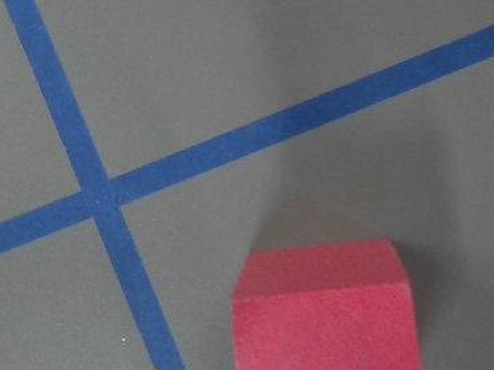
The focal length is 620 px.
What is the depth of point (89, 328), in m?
0.218
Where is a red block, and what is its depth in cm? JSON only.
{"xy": [324, 337], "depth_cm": 16.5}
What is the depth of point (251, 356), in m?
0.165
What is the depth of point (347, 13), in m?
0.214
